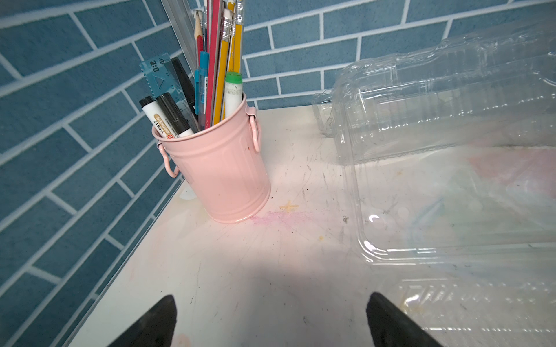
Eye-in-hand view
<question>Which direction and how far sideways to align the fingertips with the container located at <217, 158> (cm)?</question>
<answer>5.1 to the left</answer>
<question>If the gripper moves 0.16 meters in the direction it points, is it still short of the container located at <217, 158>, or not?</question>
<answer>No.</answer>
